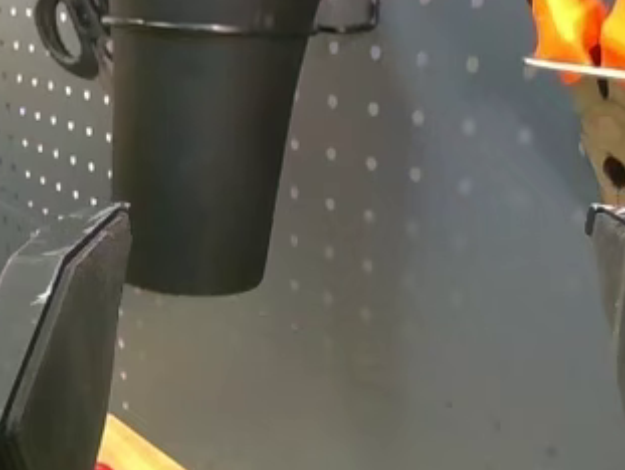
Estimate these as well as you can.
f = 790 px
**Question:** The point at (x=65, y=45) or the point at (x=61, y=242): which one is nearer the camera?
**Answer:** the point at (x=61, y=242)

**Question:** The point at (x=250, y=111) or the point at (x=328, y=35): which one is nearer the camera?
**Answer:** the point at (x=250, y=111)

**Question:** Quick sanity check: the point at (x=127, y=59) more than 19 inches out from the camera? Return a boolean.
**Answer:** false

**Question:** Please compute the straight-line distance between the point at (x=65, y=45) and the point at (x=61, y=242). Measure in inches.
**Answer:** 15.9 inches

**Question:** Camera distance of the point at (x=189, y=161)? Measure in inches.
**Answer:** 10.9 inches

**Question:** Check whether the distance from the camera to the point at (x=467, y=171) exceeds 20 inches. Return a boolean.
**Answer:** false

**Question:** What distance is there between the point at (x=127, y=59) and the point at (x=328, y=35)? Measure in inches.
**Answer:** 4.1 inches

